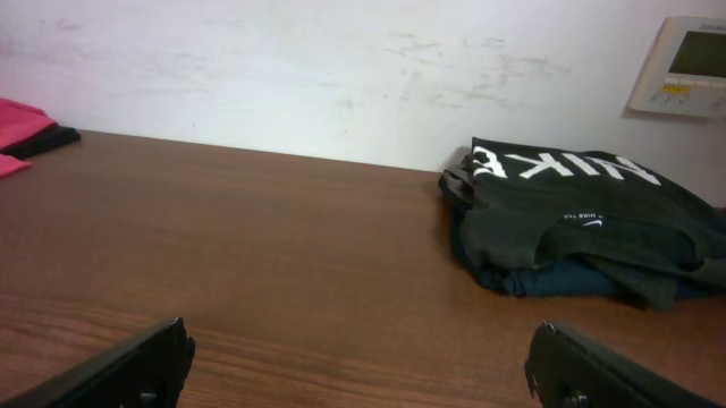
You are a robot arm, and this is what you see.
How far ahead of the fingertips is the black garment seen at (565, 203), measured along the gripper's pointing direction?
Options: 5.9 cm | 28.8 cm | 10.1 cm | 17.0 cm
28.8 cm
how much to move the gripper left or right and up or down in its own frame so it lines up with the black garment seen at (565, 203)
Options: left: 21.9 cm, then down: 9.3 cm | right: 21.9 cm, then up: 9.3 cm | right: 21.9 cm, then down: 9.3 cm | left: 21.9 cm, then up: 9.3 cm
right: 21.9 cm, then down: 9.3 cm
